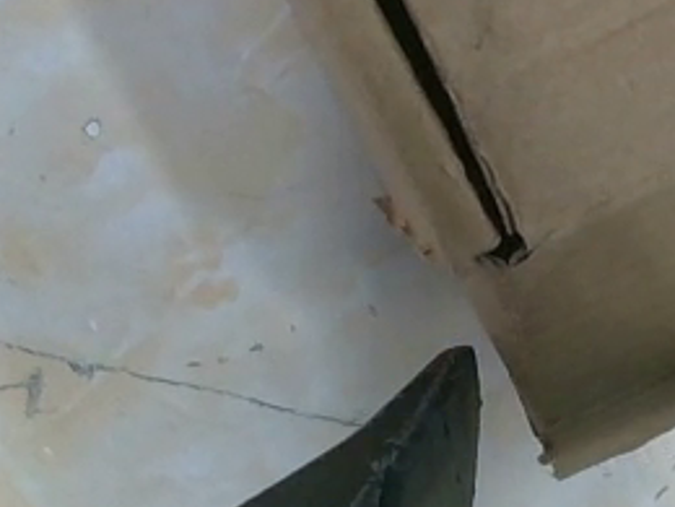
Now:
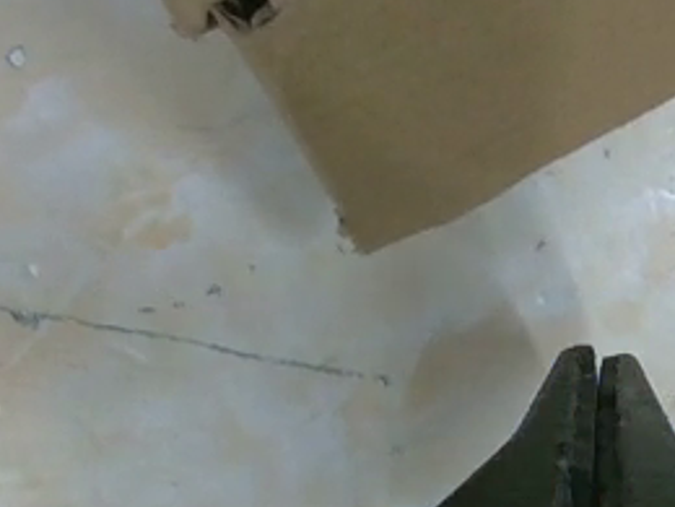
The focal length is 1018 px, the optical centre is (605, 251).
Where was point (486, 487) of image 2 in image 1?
on the gripper
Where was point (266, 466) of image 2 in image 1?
out of view
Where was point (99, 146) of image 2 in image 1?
[161, 212]
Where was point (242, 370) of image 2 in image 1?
[278, 423]
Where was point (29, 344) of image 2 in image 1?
[83, 393]
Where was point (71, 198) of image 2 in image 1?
[131, 259]
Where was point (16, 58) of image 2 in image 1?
[91, 130]
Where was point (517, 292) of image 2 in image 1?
hidden
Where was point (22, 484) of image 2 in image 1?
out of view
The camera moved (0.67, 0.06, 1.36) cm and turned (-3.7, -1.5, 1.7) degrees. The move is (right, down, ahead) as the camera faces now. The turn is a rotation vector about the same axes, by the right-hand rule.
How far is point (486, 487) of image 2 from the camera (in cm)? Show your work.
Same point in image 1: it moves with the camera, so can't triangulate
Estimated depth ≈ 9.6 cm
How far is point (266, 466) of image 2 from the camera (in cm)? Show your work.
Same point in image 1: out of view, so can't triangulate
Estimated depth ≈ 15.5 cm
